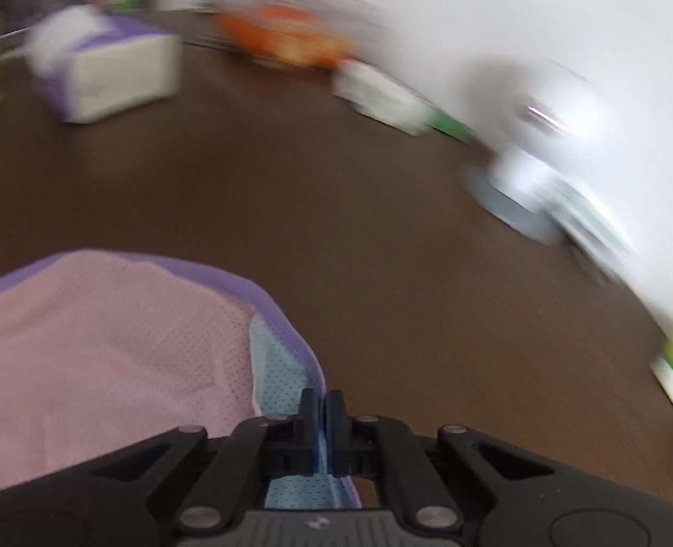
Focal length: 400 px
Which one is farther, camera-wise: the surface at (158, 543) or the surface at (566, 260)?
The surface at (566, 260) is the more distant one.

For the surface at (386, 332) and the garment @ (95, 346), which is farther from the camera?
The more distant is the surface at (386, 332).

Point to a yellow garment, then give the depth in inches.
I can't see the yellow garment here.

